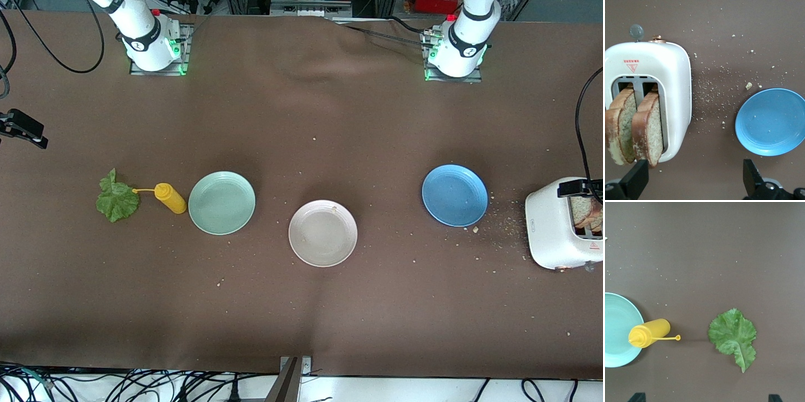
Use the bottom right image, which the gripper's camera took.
The fingertips would draw level with the green lettuce leaf at <733, 334> after a forward move of 38 cm.
In the gripper frame, the vertical correction needed to align with the yellow squeeze bottle at <648, 333> is 1 cm up.
Aligning the TCP with the green lettuce leaf at <733, 334> requires a shift to the right.
Measured along the approach axis, the fingertips are short of the yellow squeeze bottle at <648, 333> by 26 cm.
Measured sideways from the fingers, the position of the yellow squeeze bottle at <648, 333> is 13 cm to the left.
